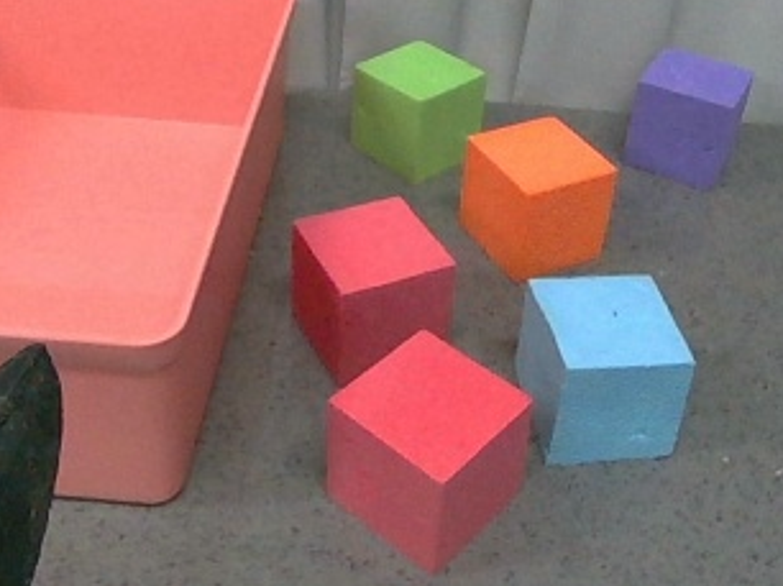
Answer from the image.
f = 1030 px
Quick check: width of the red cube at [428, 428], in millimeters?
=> 85 millimeters
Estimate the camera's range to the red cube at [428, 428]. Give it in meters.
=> 0.396 meters
